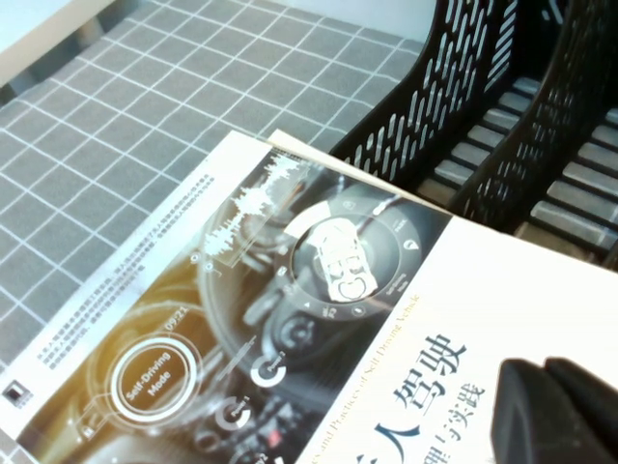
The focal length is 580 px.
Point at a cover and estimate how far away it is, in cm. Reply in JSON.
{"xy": [294, 313], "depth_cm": 26.3}
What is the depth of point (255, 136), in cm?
52.8
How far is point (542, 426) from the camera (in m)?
0.09
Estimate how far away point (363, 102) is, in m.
0.53
